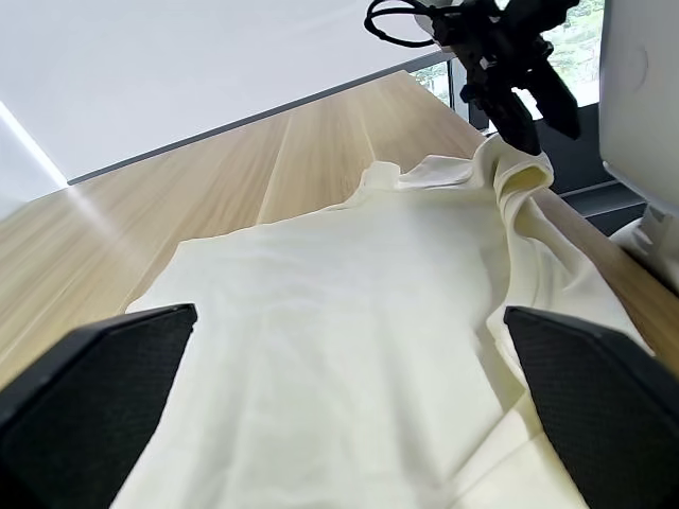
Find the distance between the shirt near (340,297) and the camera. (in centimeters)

24.6 cm.

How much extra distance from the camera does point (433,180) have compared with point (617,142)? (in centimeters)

14.8 cm.

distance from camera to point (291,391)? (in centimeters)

19.7 cm.

